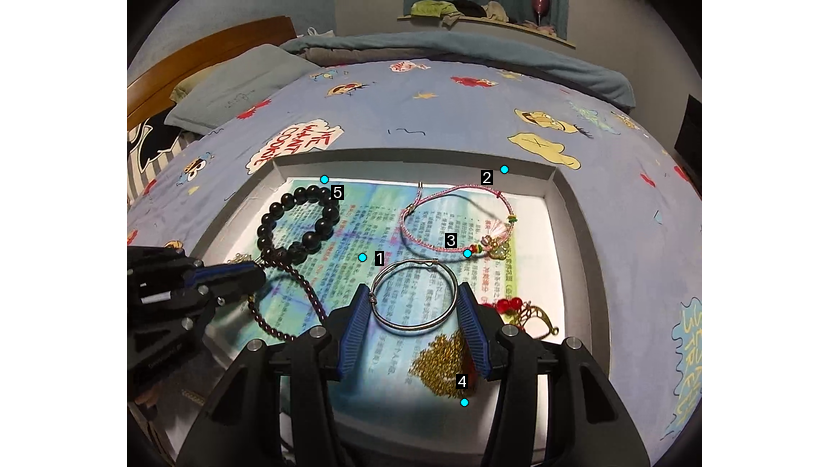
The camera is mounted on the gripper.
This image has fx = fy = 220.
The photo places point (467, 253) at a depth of 14.4cm.
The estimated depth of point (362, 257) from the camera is 15.0cm.
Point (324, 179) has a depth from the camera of 21.1cm.
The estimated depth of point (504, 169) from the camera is 16.3cm.
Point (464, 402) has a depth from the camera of 8.5cm.
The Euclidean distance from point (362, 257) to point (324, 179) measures 11.0cm.
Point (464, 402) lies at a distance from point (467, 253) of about 9.4cm.
